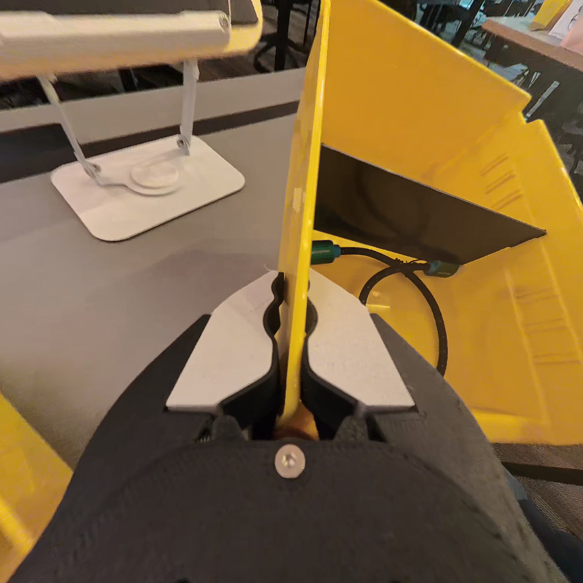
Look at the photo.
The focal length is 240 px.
The surface at (445, 25) and the surface at (227, 135) sit about 4.669 m from each other.
Depth comparison of the surface at (227, 135) and the surface at (445, 25): the farther is the surface at (445, 25).
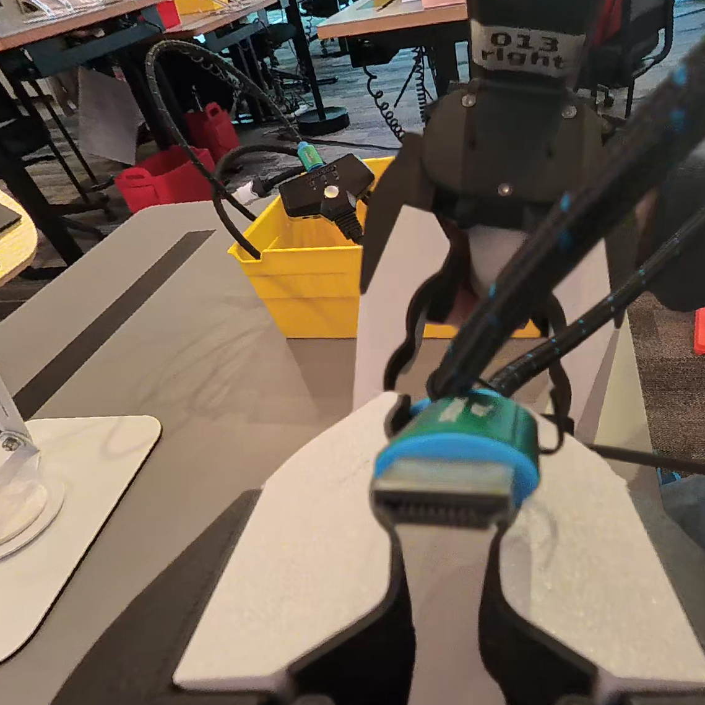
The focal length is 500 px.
The surface at (541, 643) and the surface at (250, 72) sit about 4.738 m from each other.
Depth comparison of the surface at (513, 73) and the surface at (53, 624): the farther is the surface at (53, 624).
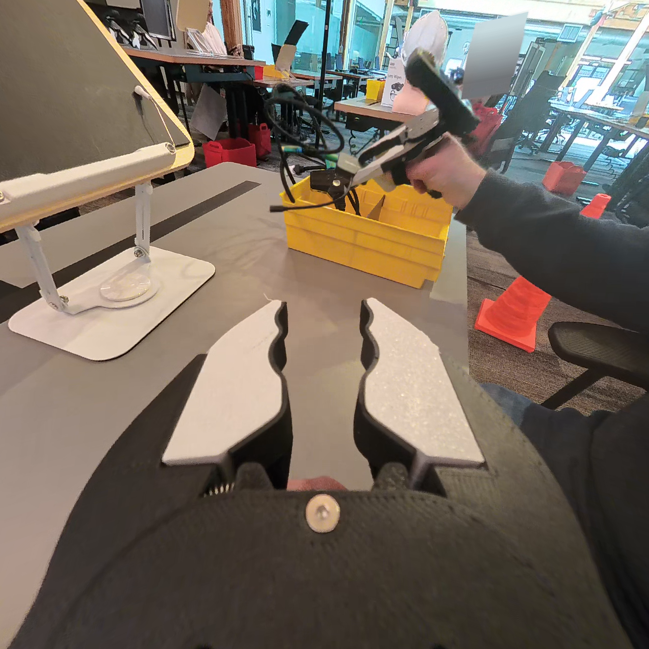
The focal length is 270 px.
The surface at (551, 154) and the surface at (287, 89) sit about 5.181 m from each other.
Depth comparison of the surface at (262, 412) and the surface at (173, 42): the farther is the surface at (173, 42).
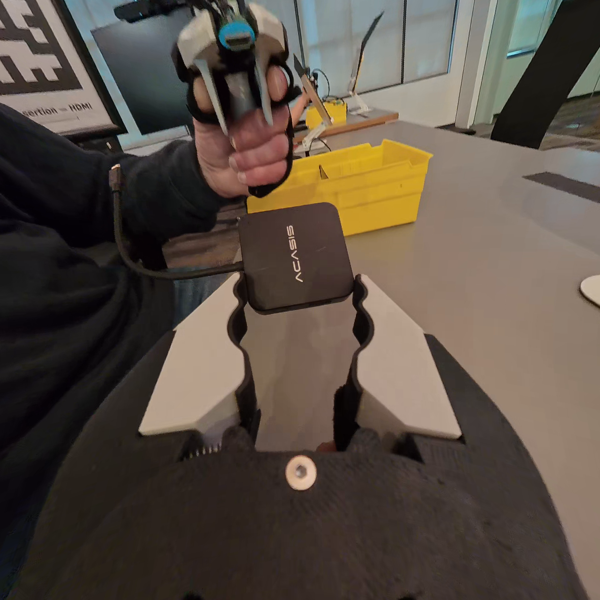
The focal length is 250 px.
The surface at (202, 154) and the surface at (588, 85) sit about 6.211 m from each other.
Depth comparison of the surface at (243, 354) and the surface at (588, 85): the farther is the surface at (588, 85).
